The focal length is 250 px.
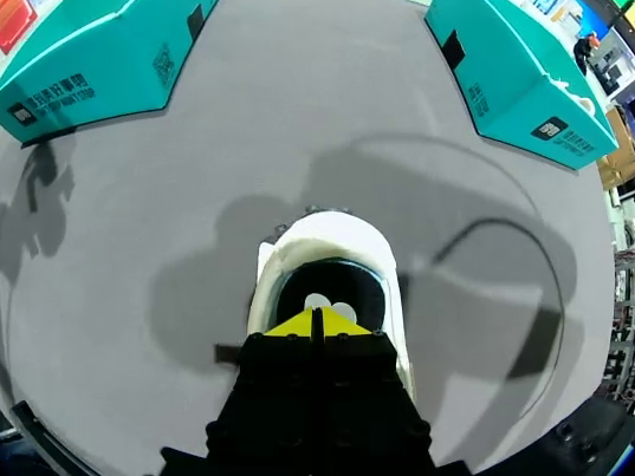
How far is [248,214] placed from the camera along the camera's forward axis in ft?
0.70

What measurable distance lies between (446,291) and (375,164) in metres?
0.15

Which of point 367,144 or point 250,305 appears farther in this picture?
point 367,144

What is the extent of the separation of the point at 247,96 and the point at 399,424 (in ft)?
0.96

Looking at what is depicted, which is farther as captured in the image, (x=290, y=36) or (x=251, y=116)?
(x=290, y=36)

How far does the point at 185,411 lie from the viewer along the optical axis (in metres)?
0.17

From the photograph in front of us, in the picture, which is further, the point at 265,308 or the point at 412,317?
the point at 412,317

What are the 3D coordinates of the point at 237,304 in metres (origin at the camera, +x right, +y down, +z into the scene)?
(-0.068, 0.057, 0.200)

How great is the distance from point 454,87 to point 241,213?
1.120 feet

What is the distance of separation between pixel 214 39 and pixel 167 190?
237mm

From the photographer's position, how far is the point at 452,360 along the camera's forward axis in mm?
213

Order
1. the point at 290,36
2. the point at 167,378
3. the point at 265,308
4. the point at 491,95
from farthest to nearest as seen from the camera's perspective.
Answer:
the point at 290,36
the point at 491,95
the point at 167,378
the point at 265,308

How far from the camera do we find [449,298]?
0.737 ft

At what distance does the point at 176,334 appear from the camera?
7.35 inches

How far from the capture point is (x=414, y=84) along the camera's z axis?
26.9cm

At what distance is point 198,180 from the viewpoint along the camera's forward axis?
0.21 metres

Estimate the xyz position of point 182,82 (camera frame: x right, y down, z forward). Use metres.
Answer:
(-0.167, -0.188, 0.231)

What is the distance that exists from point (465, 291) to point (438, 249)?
57mm

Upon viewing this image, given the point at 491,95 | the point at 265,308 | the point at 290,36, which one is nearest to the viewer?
the point at 265,308

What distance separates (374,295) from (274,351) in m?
0.06

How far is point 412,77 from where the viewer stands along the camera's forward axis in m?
0.27

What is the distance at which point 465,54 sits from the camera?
0.24 m

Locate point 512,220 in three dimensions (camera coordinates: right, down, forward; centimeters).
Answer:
(25.4, -1.7, 25.4)
